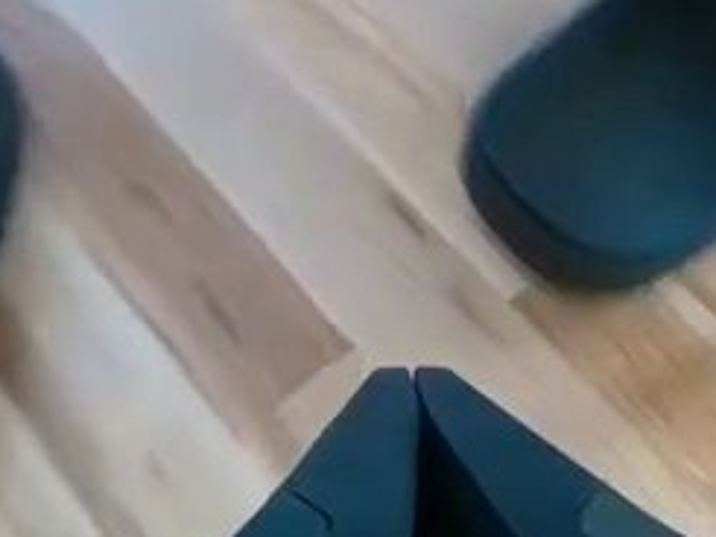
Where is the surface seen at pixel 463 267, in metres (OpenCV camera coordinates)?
(0.032, -0.001, 0.294)

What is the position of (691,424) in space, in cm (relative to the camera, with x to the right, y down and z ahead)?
(9.4, 4.4, 27.3)

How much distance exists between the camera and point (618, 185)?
10.86 inches

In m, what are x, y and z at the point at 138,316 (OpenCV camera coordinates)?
(-0.067, 0.014, 0.287)

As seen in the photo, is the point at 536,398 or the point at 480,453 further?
the point at 536,398

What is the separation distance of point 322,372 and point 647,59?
0.141 meters

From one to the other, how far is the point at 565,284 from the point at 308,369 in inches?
3.22

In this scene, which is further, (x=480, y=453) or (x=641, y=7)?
(x=641, y=7)

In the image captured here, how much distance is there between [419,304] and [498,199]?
3.9 cm

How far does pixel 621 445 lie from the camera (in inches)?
10.66

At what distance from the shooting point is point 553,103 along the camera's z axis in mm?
288

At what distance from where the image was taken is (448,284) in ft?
0.956

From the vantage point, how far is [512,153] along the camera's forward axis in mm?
280

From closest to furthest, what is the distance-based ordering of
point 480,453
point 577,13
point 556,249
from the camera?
point 480,453
point 556,249
point 577,13

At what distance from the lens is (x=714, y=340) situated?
11.17 inches

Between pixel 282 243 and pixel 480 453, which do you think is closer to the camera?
pixel 480 453

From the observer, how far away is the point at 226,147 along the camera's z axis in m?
0.312

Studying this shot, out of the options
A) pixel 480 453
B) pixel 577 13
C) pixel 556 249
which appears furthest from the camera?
pixel 577 13

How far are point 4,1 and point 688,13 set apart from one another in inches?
9.39

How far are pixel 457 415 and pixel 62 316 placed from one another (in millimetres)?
220

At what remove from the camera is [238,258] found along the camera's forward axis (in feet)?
0.969

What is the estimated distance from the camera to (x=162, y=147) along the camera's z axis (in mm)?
312

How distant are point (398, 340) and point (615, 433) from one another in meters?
0.067
